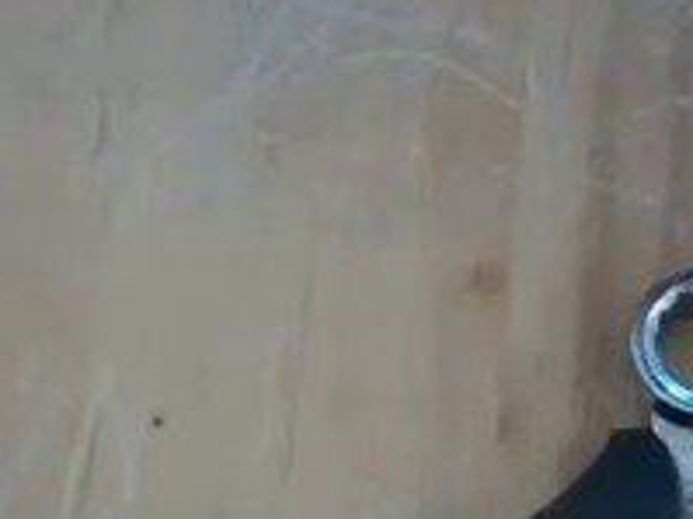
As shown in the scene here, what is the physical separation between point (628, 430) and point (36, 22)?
72 mm

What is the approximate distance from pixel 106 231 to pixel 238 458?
0.085 feet

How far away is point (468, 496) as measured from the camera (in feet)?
0.312

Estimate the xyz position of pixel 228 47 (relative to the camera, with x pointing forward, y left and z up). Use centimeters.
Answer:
(11.5, 1.1, 2.1)

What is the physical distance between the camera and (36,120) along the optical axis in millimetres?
118

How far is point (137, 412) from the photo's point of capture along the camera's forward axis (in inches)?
4.20

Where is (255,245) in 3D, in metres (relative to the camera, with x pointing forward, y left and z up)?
(0.108, 0.008, 0.001)

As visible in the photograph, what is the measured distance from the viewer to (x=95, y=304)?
11.1cm

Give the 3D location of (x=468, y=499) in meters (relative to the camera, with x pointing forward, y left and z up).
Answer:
(0.095, -0.011, -0.020)

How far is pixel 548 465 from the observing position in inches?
3.71

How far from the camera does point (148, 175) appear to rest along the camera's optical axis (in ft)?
0.371

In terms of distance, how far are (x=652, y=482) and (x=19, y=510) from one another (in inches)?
2.23

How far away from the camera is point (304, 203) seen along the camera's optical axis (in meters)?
0.108

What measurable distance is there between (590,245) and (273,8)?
1.57 inches

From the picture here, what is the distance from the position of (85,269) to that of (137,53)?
2.2cm

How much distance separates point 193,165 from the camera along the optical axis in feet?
0.368

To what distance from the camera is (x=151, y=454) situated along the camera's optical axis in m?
0.105
